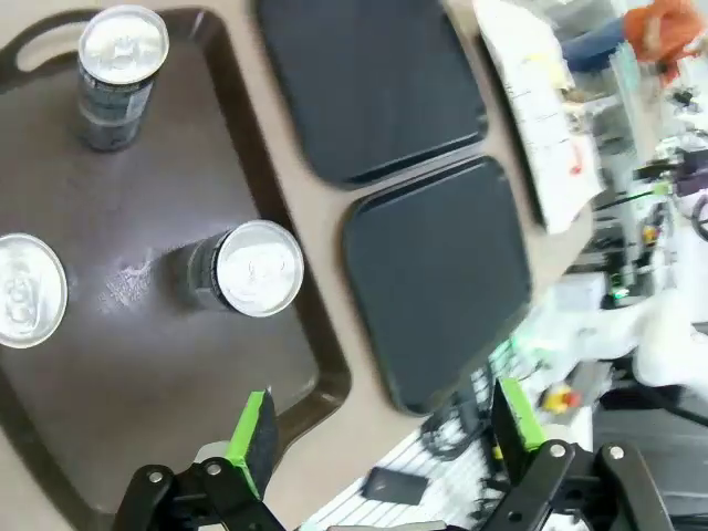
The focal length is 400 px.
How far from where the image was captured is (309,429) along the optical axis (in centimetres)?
34.8

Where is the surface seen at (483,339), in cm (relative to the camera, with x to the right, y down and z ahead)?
(17.9, 7.7, 56.4)

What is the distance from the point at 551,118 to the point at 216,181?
0.597 m

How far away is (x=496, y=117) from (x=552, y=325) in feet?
1.788

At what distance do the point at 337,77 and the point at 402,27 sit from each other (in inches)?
6.10

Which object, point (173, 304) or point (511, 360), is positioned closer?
point (173, 304)

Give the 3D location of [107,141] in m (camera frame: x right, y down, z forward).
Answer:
(-0.180, -0.103, 0.230)

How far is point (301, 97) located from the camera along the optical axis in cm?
36.3

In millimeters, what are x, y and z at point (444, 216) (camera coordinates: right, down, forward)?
(105, -90, 500)

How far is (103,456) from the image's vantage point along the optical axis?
248mm

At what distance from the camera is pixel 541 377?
37.06 inches

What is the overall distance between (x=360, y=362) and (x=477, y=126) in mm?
388

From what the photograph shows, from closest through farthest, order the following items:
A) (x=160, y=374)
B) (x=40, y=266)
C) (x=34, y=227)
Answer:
(x=40, y=266)
(x=34, y=227)
(x=160, y=374)

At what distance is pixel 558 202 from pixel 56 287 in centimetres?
70.0

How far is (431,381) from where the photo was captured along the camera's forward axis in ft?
1.605

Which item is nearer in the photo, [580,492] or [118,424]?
[580,492]

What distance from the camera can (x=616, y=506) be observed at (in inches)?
2.94

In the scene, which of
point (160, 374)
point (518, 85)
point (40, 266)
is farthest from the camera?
point (518, 85)

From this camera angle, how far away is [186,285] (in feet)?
0.938

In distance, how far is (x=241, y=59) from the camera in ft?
1.057

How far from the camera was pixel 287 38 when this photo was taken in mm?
348

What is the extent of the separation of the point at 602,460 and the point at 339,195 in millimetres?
356

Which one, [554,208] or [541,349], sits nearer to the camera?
[554,208]
